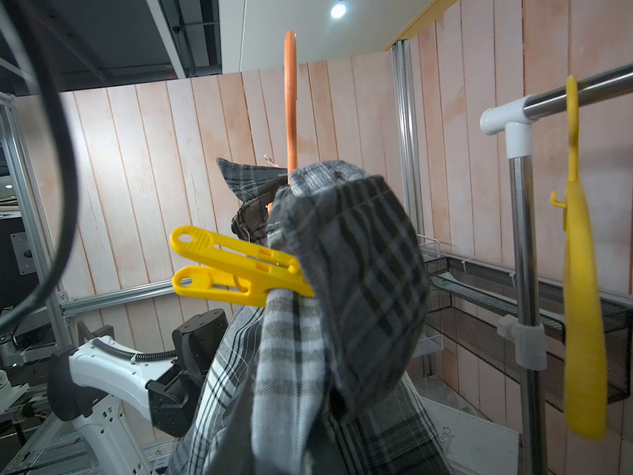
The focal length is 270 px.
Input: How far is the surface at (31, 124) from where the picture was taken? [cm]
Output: 53.7
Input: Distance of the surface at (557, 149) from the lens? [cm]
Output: 53.9
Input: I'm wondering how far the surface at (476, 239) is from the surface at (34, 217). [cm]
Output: 108.4
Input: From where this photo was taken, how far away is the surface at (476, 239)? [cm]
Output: 71.9
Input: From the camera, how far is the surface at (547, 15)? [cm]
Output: 51.0
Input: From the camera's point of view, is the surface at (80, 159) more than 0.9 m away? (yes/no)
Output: no
